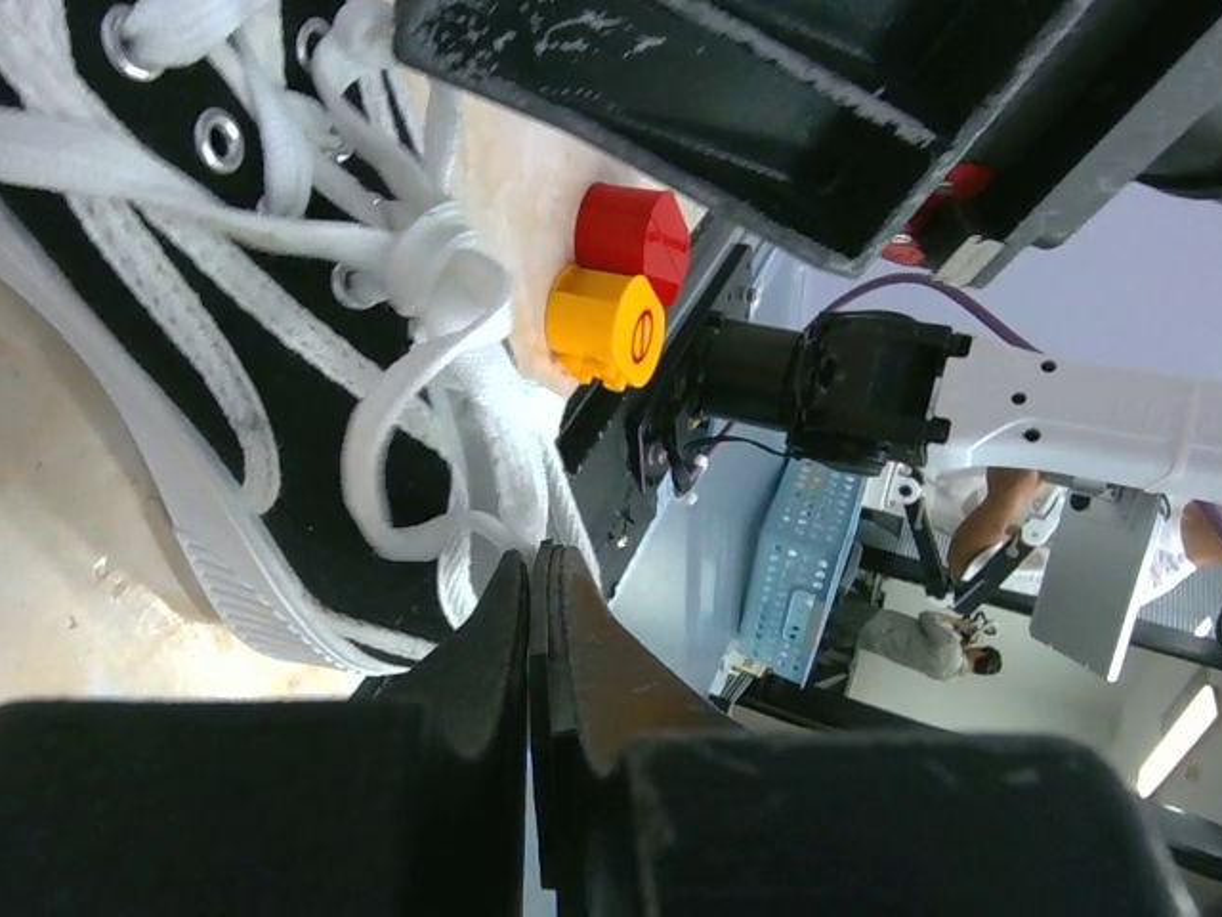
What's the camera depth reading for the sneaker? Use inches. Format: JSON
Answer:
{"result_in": 4.3}
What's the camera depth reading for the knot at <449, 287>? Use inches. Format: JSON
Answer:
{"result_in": 5.0}
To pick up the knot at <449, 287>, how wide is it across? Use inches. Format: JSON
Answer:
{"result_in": 0.6}
